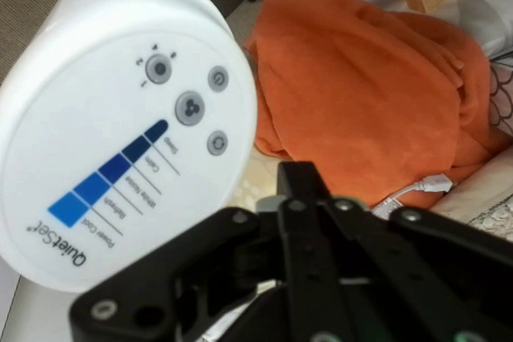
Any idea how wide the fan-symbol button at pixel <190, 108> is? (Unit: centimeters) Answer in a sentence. Side to side, the width of the fan-symbol button at pixel <190, 108> is about 1.4cm.
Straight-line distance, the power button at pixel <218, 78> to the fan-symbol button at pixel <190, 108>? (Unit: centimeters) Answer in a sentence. The straight-line distance between the power button at pixel <218, 78> and the fan-symbol button at pixel <190, 108> is 2.1cm.
